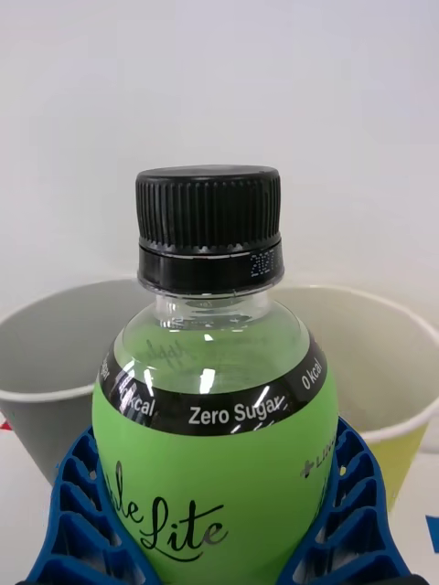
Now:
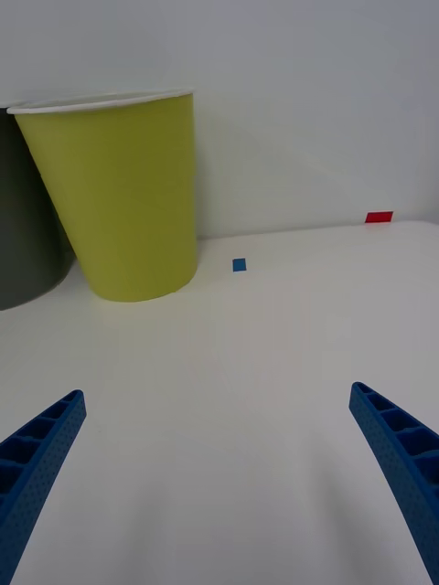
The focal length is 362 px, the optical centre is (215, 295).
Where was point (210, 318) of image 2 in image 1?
out of view
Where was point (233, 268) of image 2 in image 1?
[431, 539]
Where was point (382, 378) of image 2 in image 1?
out of view
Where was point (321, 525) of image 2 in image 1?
out of view
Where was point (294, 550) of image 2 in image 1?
out of view
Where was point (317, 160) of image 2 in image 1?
out of view
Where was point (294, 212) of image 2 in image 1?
out of view
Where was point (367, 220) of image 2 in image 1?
out of view
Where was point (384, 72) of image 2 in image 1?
out of view
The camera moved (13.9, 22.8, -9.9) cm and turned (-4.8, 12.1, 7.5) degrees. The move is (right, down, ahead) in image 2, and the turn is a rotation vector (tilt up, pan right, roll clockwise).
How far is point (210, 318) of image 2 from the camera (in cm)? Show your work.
Same point in image 1: out of view, so can't triangulate
Estimated depth: about 42.0 cm
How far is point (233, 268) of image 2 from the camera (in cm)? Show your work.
Same point in image 1: (431, 539)
Lens distortion: too large to triangulate
Estimated depth: about 51.8 cm
